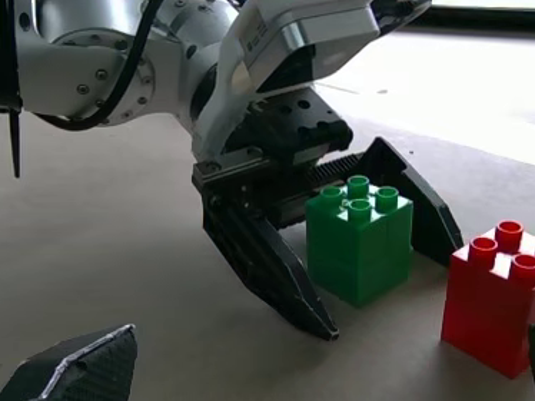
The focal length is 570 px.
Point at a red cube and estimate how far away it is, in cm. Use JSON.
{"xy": [508, 297], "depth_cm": 17.8}
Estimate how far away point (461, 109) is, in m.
0.40
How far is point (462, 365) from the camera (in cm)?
19.9
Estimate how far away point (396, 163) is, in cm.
26.0
